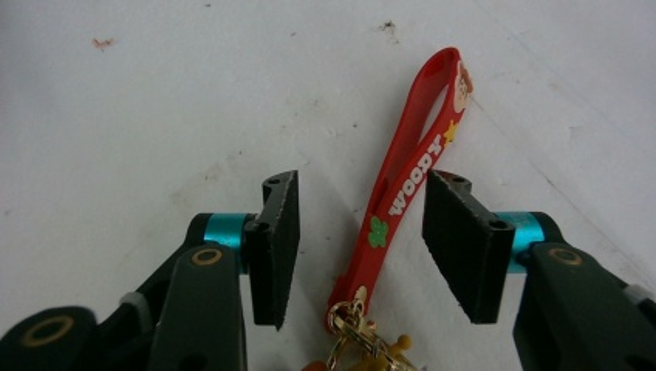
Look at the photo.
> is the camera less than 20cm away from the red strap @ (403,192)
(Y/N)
Y
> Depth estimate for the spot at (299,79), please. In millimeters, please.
About 146mm.
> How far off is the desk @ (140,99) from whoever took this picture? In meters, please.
Its depth is about 0.150m.
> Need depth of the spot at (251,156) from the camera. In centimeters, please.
I'd estimate 13.7cm.
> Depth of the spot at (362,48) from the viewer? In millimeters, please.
About 148mm from the camera.
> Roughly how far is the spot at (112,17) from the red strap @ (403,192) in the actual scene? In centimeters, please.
The distance is about 16.6cm.
